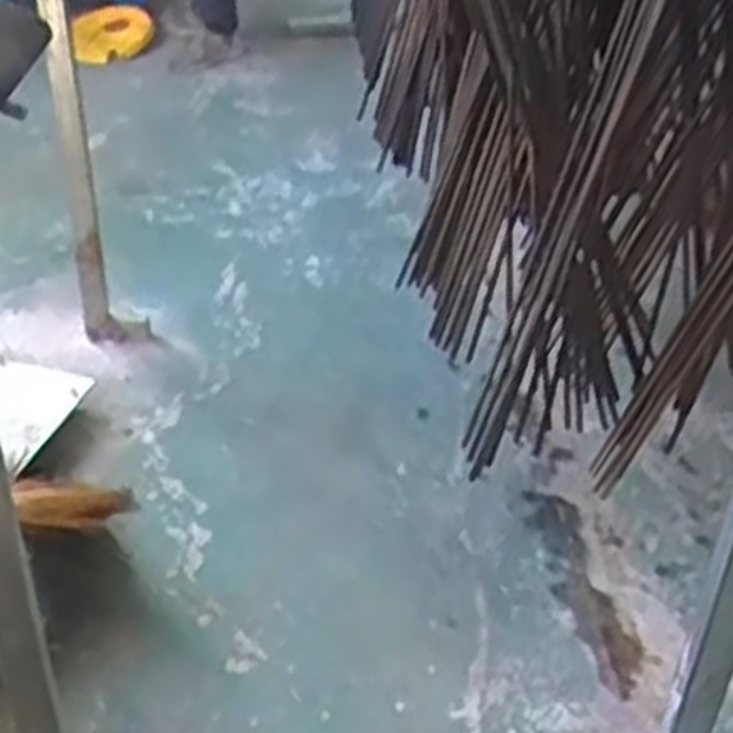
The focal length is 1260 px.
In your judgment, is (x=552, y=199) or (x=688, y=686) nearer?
(x=688, y=686)

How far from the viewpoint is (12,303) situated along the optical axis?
2.854 metres

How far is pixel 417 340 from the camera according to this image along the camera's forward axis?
2672 mm

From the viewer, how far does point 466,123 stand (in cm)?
196.5

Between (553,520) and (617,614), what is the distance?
0.243 m

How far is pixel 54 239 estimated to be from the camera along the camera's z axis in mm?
2817

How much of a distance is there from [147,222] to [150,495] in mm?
822

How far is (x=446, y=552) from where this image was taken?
2156 mm

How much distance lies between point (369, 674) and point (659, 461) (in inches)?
24.82

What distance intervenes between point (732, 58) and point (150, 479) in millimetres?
1306

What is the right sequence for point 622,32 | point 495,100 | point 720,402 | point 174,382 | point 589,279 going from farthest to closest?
point 174,382 → point 720,402 → point 495,100 → point 589,279 → point 622,32

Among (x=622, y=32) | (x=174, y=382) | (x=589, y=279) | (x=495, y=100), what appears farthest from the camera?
(x=174, y=382)

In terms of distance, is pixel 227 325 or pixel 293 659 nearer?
pixel 293 659

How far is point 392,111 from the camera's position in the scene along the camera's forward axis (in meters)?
2.435

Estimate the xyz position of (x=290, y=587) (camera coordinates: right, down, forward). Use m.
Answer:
(-0.130, 0.374, 2.133)

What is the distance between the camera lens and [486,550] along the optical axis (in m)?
2.178

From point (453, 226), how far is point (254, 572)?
0.680 m

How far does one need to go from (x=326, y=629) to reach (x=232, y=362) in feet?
2.186

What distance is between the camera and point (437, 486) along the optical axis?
2.279 m

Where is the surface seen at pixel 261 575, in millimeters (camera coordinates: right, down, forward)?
(-180, 358, 2156)

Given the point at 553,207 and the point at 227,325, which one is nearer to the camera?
the point at 553,207

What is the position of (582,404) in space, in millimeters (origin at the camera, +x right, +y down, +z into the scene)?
(333, 59, 1969)

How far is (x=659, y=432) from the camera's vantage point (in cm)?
217.8
